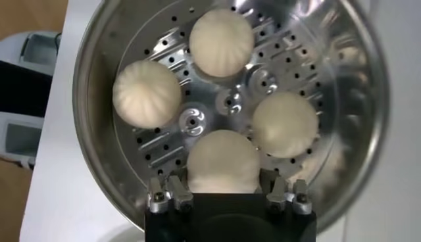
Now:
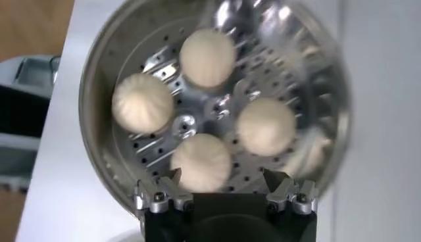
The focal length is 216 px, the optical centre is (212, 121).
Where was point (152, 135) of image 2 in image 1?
[157, 129]
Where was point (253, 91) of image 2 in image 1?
[271, 82]
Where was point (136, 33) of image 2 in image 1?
[140, 12]
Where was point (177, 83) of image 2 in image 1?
[186, 72]
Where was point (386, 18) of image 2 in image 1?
out of view
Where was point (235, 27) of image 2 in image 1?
[253, 8]
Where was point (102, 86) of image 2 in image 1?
[101, 74]
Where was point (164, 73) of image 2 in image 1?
[171, 59]
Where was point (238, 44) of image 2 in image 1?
[256, 28]
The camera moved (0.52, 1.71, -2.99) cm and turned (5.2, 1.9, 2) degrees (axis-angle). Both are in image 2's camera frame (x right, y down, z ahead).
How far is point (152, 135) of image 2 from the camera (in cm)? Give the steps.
Match in image 1: (157, 129)
Lens distortion: small
Without the rotation = (157, 129) rotated by (-5.2, -1.9, -2) degrees = (149, 151)
Parallax in y = 151 − 135 = 16 px
Pixels from centre = 151 − 121 = 30 px
Depth = (focal length × move down − pixels from centre × move ahead) / parallax = (216 × 1.71 − 30 × (-2.99)) / 16 = (369.36 − (-89.7)) / 16 = 459.06 / 16 = 28.7 cm
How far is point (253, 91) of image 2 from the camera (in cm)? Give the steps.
Match in image 1: (271, 82)
Lens distortion: small
Without the rotation = (271, 82) rotated by (-5.2, -1.9, -2) degrees = (262, 100)
Parallax in x = 262 − 253 = 9 px, too small to triangulate
Depth by eye ≈ 30.8 cm
